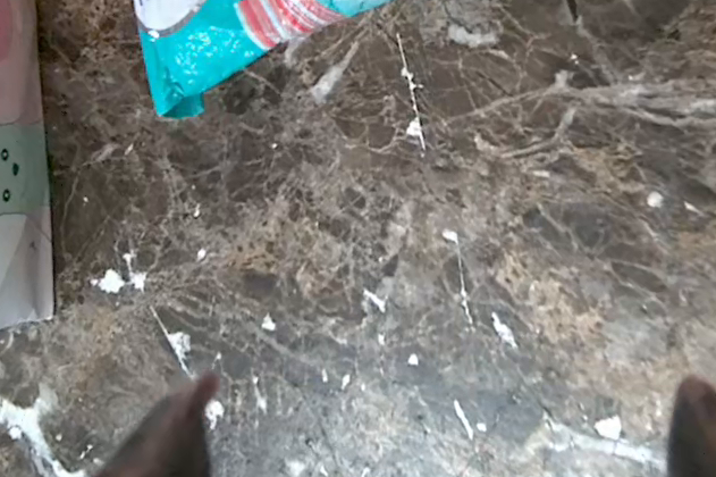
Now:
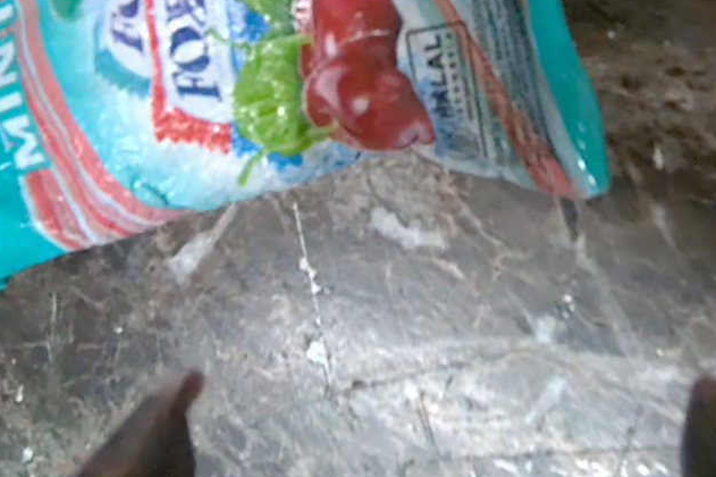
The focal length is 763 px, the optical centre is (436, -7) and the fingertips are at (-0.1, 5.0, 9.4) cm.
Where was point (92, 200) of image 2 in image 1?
[286, 5]
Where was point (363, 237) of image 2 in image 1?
[443, 46]
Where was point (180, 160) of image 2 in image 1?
out of view
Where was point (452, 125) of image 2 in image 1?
out of view
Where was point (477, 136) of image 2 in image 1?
out of view
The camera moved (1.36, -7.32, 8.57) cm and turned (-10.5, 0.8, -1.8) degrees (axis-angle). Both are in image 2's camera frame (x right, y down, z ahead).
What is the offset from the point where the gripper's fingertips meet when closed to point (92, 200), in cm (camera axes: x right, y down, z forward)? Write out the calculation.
In image 1: (286, 5)
Lens distortion: small
Corrected for the turn = (286, 5) rotated by (10.5, -0.8, 1.8) degrees = (275, -141)
Disparity in y = -141 - 200 = -341 px
Pixels from centre = -141 - (-7) = -134 px
Depth = (focal length · move down - pixels from centre · move ahead) / disparity = (763 · (-7.32) - (-134) · 8.57) / (-341) = (-5585.16 - (-1148.38)) / (-341) = -4436.78 / (-341) = 13.0 cm
Right of the camera ≈ -5.9 cm
Down from the camera ≈ 3.3 cm
Offset = (right, down, depth) - fingertips = (-5.9, 3.3, 13.0) - (-0.1, 5.0, 9.4) = (-5.8, -1.7, 3.6) cm
Between the fingers? no
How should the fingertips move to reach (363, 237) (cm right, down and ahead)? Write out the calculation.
In image 1: (443, 46)
Lens distortion: small
Corrected for the turn = (443, 46) rotated by (10.5, -0.8, 1.8) degrees = (433, -94)
Disparity in y = -94 - 237 = -331 px
Pixels from centre = -94 - (-7) = -87 px
Depth = (focal length · move down - pixels from centre · move ahead) / disparity = (763 · (-7.32) - (-87) · 8.57) / (-331) = (-5585.16 - (-745.59)) / (-331) = -4839.57 / (-331) = 14.6 cm
Right of the camera ≈ -1.4 cm
Down from the camera ≈ 4.4 cm
Offset = (right, down, depth) - fingertips = (-1.4, 4.4, 14.6) - (-0.1, 5.0, 9.4) = (-1.3, -0.6, 5.2) cm
Between the fingers? no
